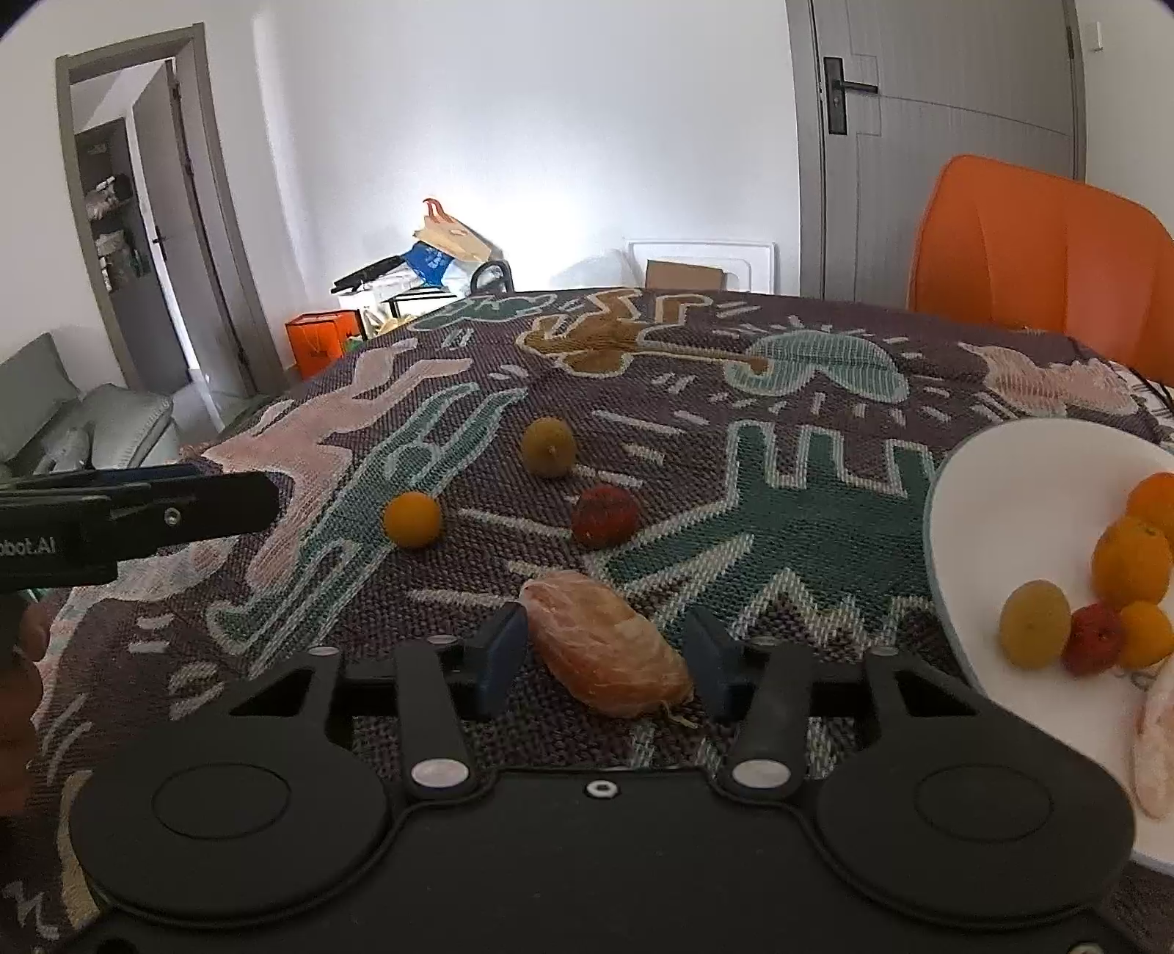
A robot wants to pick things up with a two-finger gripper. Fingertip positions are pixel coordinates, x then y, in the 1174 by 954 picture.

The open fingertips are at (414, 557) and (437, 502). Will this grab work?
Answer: Yes

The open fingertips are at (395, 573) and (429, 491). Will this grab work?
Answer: Yes

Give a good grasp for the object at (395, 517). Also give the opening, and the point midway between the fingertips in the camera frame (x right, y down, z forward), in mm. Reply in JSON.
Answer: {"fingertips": [[392, 567], [436, 495]], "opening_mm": 47, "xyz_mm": [-81, 19, 226]}

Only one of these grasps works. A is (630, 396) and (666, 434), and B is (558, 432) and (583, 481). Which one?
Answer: B

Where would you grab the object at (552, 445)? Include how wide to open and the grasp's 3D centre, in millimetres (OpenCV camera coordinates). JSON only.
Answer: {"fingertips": [[478, 467], [624, 454]], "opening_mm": 70, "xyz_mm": [-24, -12, 254]}

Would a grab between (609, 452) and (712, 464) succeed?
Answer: No

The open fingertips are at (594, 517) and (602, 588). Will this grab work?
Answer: No

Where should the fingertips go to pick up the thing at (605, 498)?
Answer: [[564, 499], [650, 556]]

